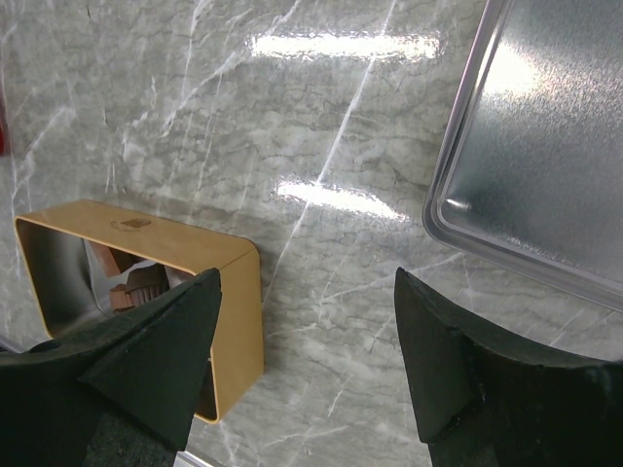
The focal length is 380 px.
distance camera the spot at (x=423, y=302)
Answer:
10.5 cm
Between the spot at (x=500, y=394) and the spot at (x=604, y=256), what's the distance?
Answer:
13.6 cm
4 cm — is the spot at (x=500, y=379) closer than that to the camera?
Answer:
no
